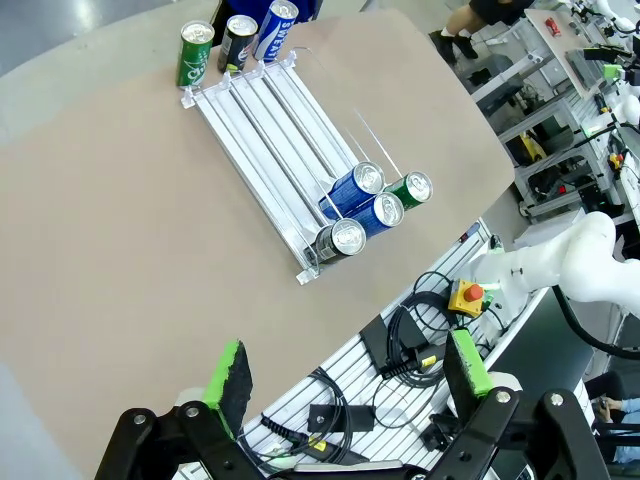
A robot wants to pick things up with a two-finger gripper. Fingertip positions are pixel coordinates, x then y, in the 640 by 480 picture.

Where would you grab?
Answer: [[336, 214], [340, 270]]

